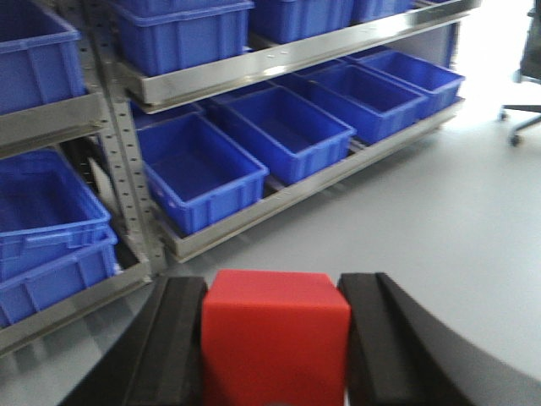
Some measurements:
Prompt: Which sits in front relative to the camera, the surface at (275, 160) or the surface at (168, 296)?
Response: The surface at (168, 296).

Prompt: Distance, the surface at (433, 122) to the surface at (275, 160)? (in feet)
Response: 3.4 feet.

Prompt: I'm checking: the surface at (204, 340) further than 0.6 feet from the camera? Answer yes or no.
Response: No.

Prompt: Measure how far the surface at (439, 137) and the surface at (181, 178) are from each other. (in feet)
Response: 5.3 feet.

